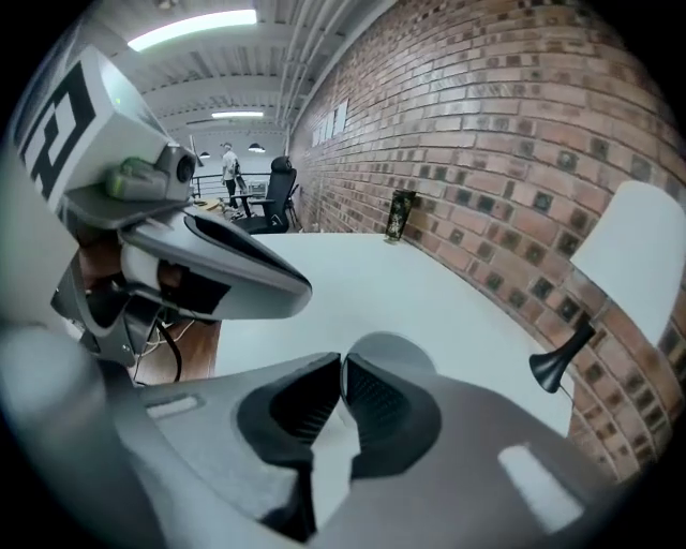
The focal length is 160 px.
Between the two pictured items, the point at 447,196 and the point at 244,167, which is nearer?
the point at 447,196

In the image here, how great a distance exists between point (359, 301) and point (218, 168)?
19.082 ft

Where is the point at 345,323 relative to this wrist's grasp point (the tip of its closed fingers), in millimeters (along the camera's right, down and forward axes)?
(11, 29, 149)

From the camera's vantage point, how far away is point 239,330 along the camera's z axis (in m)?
0.209

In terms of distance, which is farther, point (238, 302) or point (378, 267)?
point (378, 267)

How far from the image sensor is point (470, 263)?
419mm

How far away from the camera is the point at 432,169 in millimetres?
489

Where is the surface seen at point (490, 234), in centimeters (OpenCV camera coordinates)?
(40.7, -10.6, 35.1)

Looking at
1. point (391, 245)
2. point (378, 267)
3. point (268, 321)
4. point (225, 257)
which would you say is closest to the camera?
point (225, 257)

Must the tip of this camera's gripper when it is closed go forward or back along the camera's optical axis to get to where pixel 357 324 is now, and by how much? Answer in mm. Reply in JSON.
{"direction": "forward", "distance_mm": 150}

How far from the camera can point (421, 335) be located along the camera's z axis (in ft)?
0.825

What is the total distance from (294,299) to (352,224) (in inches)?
42.16

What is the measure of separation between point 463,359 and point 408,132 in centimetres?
82.7

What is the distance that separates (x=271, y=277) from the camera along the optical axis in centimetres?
8.4

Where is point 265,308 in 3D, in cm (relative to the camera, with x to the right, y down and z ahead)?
(-4.5, 2.1, 8.8)

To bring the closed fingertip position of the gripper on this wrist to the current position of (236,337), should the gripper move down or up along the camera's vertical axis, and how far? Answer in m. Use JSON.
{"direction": "down", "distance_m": 0.039}

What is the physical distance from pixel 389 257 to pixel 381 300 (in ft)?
0.705

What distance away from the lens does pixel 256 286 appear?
0.076 metres

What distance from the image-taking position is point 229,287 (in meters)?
0.067

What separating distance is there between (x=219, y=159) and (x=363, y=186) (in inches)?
207.62

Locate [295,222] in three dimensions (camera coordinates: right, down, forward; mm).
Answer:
(-1032, -1082, 3324)

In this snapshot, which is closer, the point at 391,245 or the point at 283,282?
the point at 283,282

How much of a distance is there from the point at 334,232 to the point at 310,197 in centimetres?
117.2

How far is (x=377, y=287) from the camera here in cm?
35.0

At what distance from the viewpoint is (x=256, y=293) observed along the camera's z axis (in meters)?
0.078

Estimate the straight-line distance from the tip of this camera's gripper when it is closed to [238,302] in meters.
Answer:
0.068

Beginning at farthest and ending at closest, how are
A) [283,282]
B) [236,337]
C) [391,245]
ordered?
[391,245], [236,337], [283,282]
